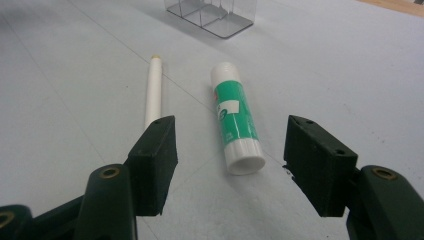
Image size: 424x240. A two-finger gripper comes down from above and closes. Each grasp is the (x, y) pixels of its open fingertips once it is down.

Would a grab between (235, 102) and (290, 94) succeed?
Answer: No

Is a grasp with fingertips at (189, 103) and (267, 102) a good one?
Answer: Yes

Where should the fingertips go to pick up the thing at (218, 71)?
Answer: [[203, 120], [260, 114]]

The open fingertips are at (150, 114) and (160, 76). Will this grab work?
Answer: No

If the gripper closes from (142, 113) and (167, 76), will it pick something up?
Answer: No

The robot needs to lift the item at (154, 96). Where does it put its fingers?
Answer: [[137, 91], [174, 86]]

